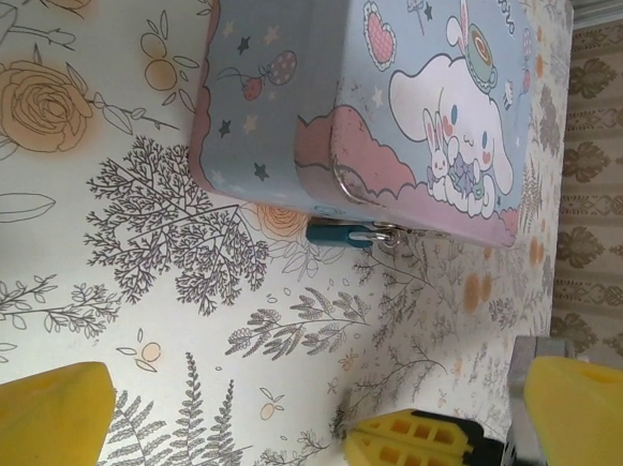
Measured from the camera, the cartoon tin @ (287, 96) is 126 millimetres away.
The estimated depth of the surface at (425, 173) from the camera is 150 millimetres.
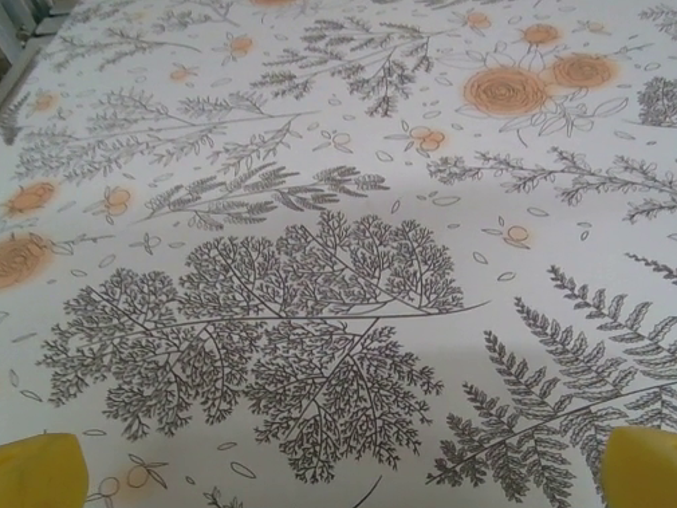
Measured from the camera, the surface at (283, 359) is 180 millimetres away.
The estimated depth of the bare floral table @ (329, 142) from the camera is 250 millimetres.
